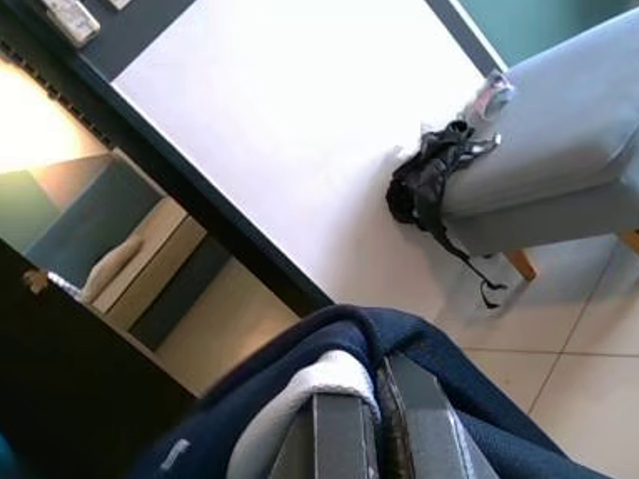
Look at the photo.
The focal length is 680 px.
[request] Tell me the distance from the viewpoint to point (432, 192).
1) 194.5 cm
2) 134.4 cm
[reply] 2
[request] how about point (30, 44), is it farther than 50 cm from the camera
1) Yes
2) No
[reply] 1
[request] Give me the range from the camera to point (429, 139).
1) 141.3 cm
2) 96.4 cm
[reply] 1
